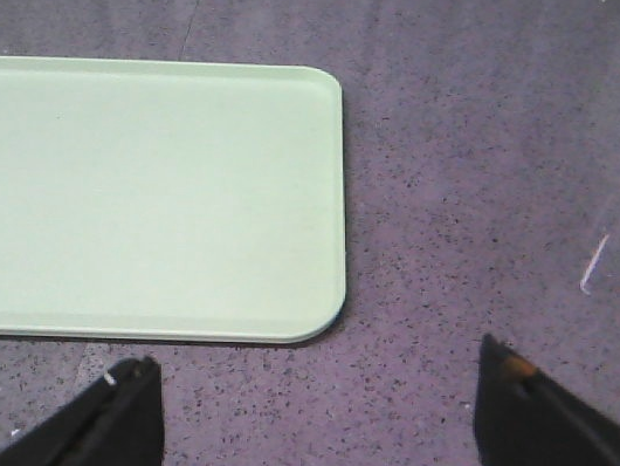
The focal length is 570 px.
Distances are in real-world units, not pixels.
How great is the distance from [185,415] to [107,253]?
118 mm

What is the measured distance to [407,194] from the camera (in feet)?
1.280

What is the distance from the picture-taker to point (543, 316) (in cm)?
32.4

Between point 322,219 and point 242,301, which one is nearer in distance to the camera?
point 242,301

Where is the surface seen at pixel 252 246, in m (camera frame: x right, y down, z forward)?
(-0.036, 0.008, 0.352)

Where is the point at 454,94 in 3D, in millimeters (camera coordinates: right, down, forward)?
(118, -113, 473)

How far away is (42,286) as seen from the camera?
1.078 ft

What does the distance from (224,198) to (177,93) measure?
13.0 cm

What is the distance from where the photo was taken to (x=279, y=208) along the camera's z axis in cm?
37.5

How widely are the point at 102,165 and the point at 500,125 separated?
0.294 meters

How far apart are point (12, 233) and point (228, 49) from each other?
0.255 metres

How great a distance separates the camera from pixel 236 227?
0.363m

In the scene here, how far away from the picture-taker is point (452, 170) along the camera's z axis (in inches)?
16.06

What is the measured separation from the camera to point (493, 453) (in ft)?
0.350

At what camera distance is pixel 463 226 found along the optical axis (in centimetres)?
37.0

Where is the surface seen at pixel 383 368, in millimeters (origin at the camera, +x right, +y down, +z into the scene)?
(38, 70, 299)

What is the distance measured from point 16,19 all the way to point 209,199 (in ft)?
1.059

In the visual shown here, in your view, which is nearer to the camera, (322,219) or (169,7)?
(322,219)

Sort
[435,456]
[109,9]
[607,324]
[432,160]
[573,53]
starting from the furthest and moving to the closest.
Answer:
[109,9]
[573,53]
[432,160]
[607,324]
[435,456]

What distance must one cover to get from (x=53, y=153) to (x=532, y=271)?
32.8 centimetres

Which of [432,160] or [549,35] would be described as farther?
[549,35]

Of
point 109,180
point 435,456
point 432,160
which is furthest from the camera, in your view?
point 432,160

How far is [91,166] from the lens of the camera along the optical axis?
1.306 feet
